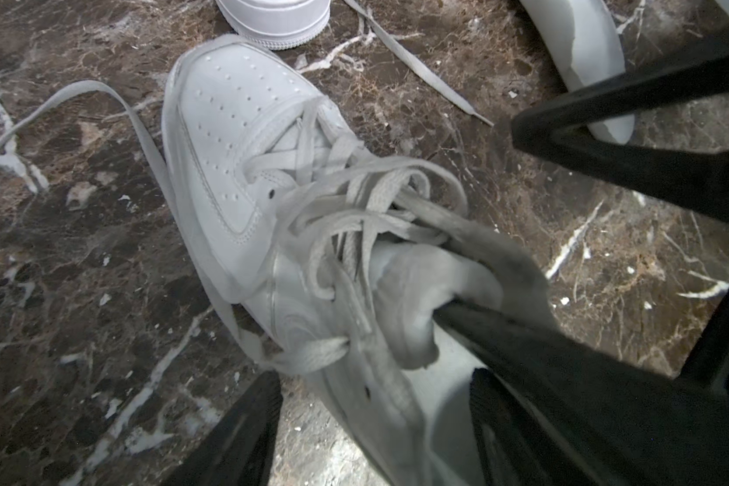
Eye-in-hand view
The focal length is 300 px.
The TCP, moving up or down in the tool frame to center on the loose white insole at (571,20), needs to go 112 mm up.
The side-to-side move that centers the gripper on the loose white insole at (571,20) is 162 mm to the right.
For the fingertips to be even with the loose white insole at (571,20), the arm must advance 215 mm.
